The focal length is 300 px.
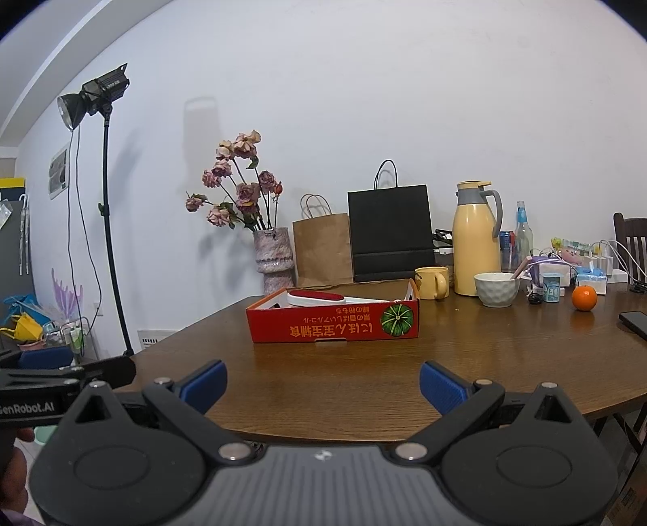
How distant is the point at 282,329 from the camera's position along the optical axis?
1.854 ft

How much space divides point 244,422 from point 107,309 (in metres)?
1.660

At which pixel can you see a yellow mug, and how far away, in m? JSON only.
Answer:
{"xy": [433, 282], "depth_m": 0.760}

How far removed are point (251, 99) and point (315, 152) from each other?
15.06 inches

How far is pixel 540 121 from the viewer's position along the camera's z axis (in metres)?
0.759

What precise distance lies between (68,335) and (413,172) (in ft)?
6.590

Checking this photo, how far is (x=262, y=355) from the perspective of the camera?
52.7 cm

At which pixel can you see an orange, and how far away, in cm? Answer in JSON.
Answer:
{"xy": [583, 298], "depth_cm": 47.1}

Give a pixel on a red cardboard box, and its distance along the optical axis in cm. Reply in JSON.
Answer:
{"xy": [334, 324], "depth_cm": 54.2}

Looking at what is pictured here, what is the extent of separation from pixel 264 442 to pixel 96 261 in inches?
68.81

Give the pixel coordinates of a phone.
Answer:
(635, 324)

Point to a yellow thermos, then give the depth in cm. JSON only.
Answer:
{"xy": [475, 239], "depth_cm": 71.4}

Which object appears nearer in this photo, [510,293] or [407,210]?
[510,293]

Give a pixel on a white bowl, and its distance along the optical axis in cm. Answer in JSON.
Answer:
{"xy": [496, 288], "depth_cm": 59.7}

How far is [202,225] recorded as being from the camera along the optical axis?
1.179 m

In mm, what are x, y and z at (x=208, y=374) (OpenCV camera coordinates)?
(-48, 34, 115)

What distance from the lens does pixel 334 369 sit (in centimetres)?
44.0

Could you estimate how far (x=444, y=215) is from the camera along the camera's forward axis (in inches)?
37.12

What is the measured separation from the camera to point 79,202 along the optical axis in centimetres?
138.5

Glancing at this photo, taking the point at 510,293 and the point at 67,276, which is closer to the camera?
the point at 510,293

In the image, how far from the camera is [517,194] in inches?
33.64

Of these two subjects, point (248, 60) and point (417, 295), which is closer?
point (417, 295)

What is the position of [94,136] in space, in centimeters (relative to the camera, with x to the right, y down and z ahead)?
(-143.3, -96.4, 126.7)
